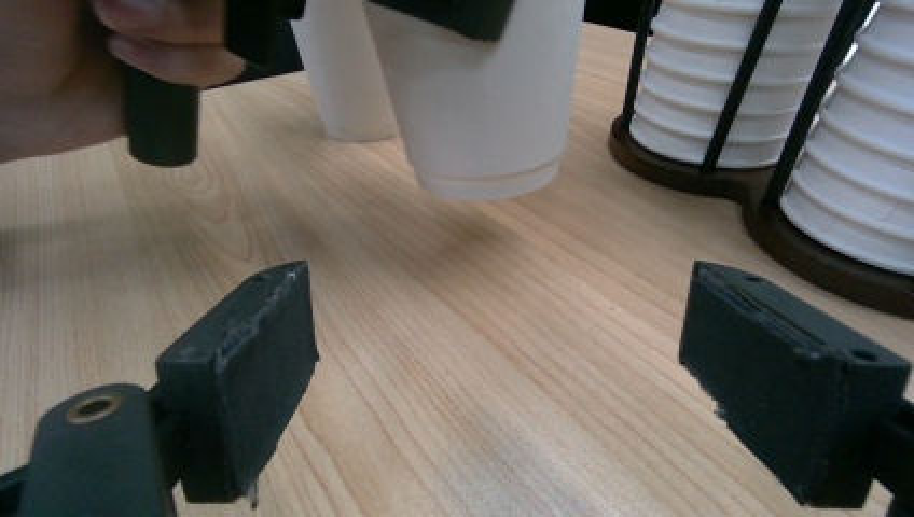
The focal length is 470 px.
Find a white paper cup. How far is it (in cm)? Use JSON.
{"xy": [481, 93], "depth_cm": 15.2}
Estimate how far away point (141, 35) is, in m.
0.139
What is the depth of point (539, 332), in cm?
17.6
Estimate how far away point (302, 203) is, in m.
0.250
